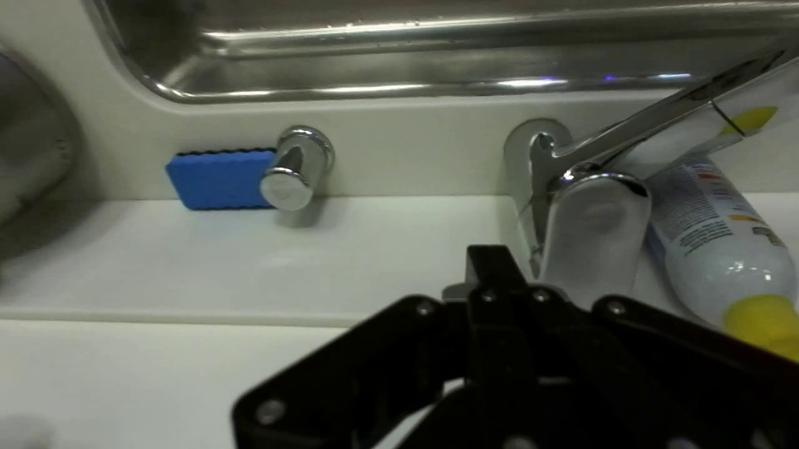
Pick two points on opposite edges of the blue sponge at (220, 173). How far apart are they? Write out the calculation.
Actual size ≈ 5.7 cm
Opposite edges: (220, 151), (221, 208)
Size in the image = √((221 − 220)² + (208 − 151)²) = 57 px
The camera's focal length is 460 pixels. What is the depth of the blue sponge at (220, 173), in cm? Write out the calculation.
Depth = focal length × actual size / size in the image = 460 × 5.7 / 57 = 46.0 cm
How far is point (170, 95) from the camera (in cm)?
41.5
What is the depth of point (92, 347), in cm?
33.9
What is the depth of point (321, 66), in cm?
44.5
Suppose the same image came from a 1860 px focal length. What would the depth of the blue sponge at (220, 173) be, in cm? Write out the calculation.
Depth = focal length × actual size / size in the image = 1860 × 5.7 / 57 = 186.0 cm
